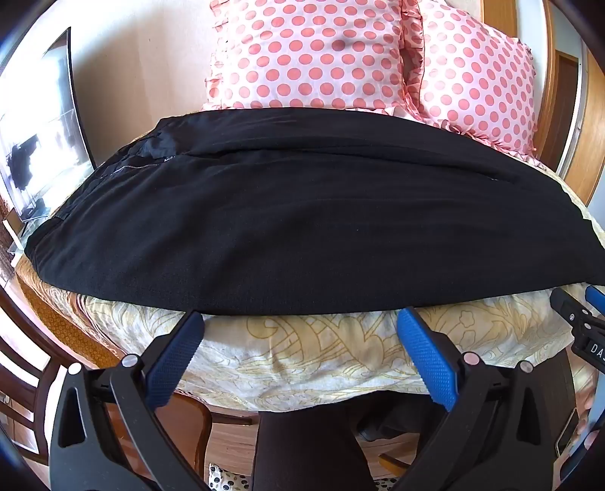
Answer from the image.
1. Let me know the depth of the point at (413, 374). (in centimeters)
11.5 centimeters.
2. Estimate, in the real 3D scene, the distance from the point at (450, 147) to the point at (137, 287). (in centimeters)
36.9 centimeters.
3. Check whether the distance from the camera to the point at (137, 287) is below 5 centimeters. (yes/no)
No.
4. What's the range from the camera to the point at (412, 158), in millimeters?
237 millimeters.
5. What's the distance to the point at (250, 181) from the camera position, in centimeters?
20.1 centimeters.
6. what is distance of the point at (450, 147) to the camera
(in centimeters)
24.9 centimeters.
